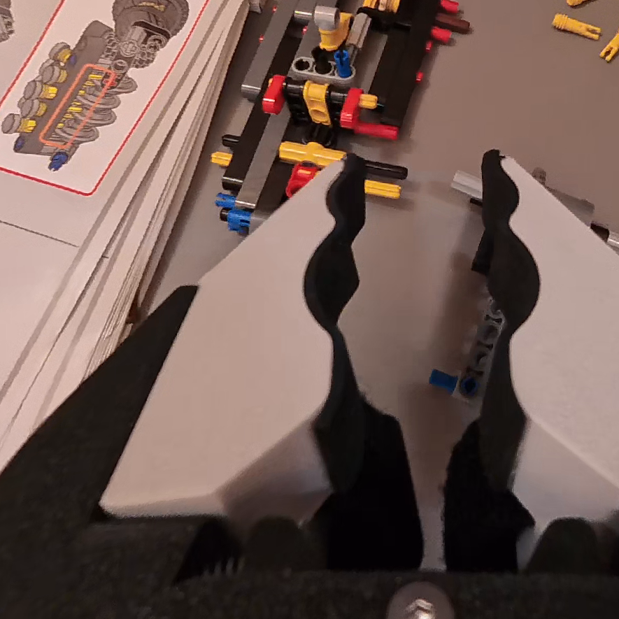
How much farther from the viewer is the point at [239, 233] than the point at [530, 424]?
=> 5.5 inches
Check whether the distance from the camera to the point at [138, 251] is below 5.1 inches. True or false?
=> false
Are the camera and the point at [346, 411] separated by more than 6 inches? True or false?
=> false
